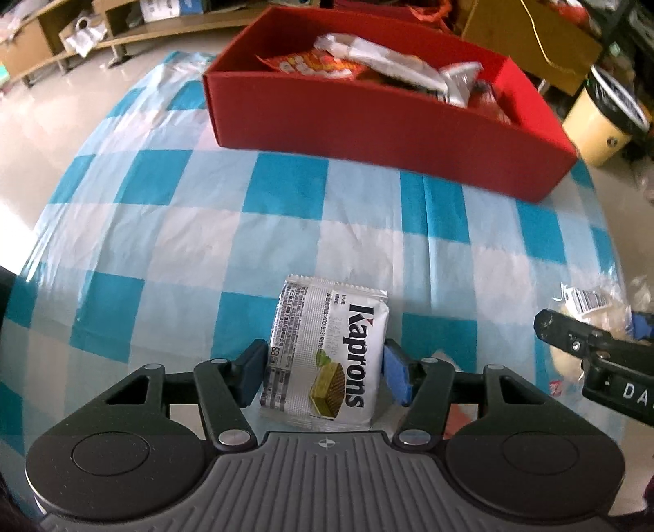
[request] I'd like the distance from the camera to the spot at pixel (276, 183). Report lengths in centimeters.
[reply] 20.6 cm, roughly.
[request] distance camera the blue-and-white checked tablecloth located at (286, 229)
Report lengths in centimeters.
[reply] Somewhere near 19.4 cm.
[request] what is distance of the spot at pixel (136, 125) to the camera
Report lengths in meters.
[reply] I'd estimate 0.223 m.
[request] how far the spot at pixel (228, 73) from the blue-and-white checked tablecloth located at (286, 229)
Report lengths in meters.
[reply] That's roughly 0.112 m.
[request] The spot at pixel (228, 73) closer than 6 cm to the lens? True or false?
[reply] false
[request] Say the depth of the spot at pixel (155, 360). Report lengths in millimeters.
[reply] Roughly 157 mm.
